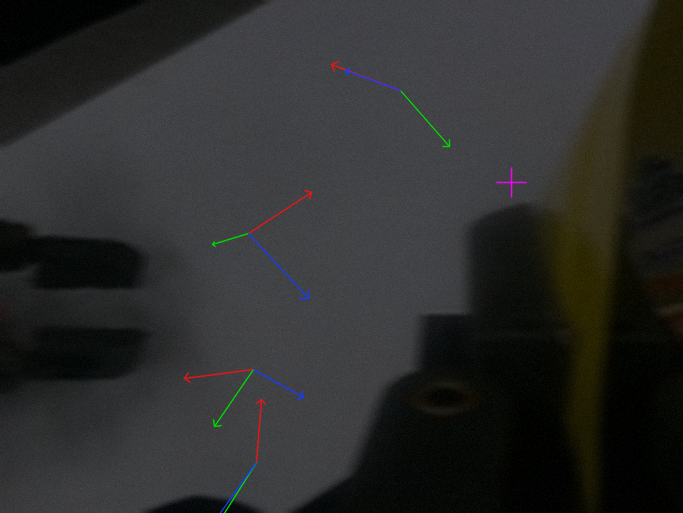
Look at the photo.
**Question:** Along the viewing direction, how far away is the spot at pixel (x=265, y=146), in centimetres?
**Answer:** 39.0 cm

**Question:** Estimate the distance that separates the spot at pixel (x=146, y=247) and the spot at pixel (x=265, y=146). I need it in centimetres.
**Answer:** 7.3 cm

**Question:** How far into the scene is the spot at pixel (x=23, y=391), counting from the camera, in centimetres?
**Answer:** 35.1 cm

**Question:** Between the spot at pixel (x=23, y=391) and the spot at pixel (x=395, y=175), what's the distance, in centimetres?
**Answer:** 18.2 cm

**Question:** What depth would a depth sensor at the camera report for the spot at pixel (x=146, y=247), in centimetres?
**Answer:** 37.6 cm

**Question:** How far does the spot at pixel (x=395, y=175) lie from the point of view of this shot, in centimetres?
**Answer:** 36.0 cm

